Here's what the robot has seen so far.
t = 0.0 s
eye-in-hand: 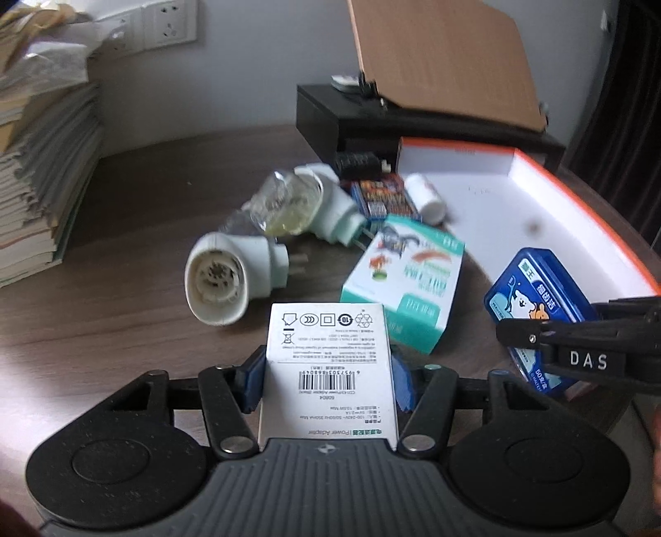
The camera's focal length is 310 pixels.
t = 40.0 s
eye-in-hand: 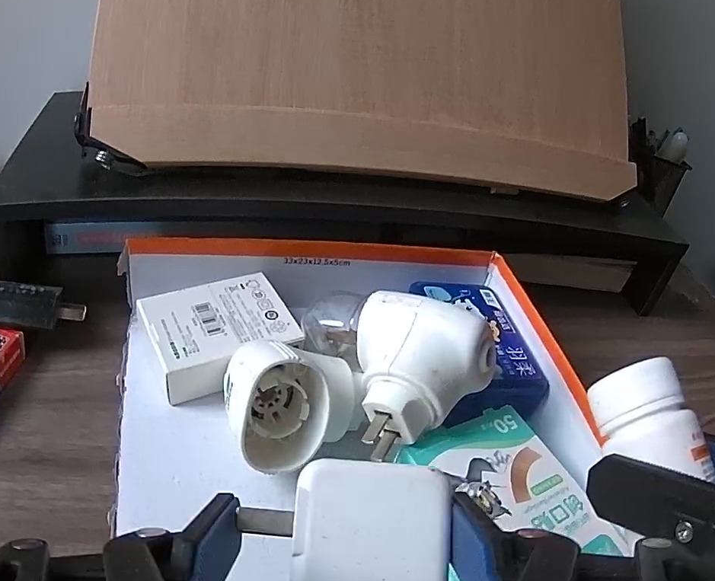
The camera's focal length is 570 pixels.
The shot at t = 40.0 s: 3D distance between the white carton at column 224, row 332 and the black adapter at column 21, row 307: 11.7 centimeters
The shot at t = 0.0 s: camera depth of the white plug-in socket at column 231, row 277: 18.9 centimeters
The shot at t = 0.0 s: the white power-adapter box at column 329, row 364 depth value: 13.5 centimeters
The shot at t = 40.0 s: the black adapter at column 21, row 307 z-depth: 27.4 centimeters
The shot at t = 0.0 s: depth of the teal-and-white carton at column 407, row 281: 20.5 centimeters
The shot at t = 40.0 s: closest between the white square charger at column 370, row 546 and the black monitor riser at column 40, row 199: the white square charger
